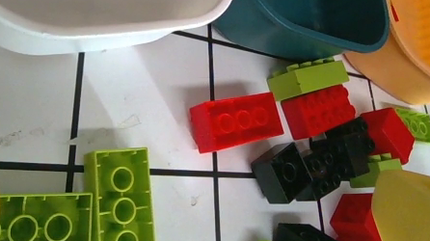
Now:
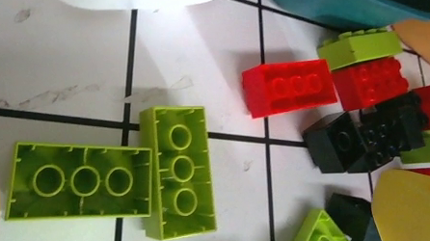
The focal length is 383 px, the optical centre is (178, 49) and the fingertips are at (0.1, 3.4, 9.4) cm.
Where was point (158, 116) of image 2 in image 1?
[99, 160]
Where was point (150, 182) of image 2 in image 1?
[90, 227]
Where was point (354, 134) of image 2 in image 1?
[300, 164]
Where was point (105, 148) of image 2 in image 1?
[44, 196]
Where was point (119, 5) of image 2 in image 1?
[64, 50]
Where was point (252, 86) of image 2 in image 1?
[199, 122]
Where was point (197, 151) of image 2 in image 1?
[139, 192]
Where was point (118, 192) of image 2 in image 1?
[57, 239]
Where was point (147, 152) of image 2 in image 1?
[87, 197]
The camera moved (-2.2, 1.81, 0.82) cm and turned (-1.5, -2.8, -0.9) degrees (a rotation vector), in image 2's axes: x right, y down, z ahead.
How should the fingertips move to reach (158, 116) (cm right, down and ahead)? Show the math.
In image 1: (99, 160)
Lens distortion: small
With the camera's turn undone = (99, 160) rotated by (1.5, 2.8, 0.9) degrees = (117, 147)
Shift in x = 117 - 158 = -41 px
Pixels from centre = 117 - 178 = -61 px
Depth = (focal length · move right - pixels from centre · move ahead) / shift = (383 · (-2.2) - (-61) · 0.82) / (-41) = (-842.6 - (-50.02)) / (-41) = -792.58 / (-41) = 19.3 cm
Right of the camera = (x - centre x) · depth / focal length = (158 - 178) · 19.3 / 383 = -1.0 cm
Down from the camera = (y - centre y) · depth / focal length = (116 - 49) · 19.3 / 383 = 3.4 cm
Offset = (right, down, depth) - fingertips = (-1.0, 3.4, 19.3) - (0.1, 3.4, 9.4) = (-1.1, 0.0, 9.9) cm
Between the fingers? no
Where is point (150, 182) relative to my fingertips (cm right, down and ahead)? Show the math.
In image 1: (90, 227)
Lens distortion: small
With the camera's turn undone = (90, 227) rotated by (1.5, 2.8, 0.9) degrees = (108, 212)
Shift in x = 108 - 150 = -42 px
Pixels from centre = 108 - 178 = -70 px
Depth = (focal length · move right - pixels from centre · move ahead) / shift = (383 · (-2.2) - (-70) · 0.82) / (-42) = (-842.6 - (-57.4)) / (-42) = -785.2 / (-42) = 18.7 cm
Right of the camera = (x - centre x) · depth / focal length = (150 - 178) · 18.7 / 383 = -1.4 cm
Down from the camera = (y - centre y) · depth / focal length = (182 - 49) · 18.7 / 383 = 6.5 cm
Offset = (right, down, depth) - fingertips = (-1.4, 6.5, 18.7) - (0.1, 3.4, 9.4) = (-1.5, 3.1, 9.3) cm
Between the fingers? no
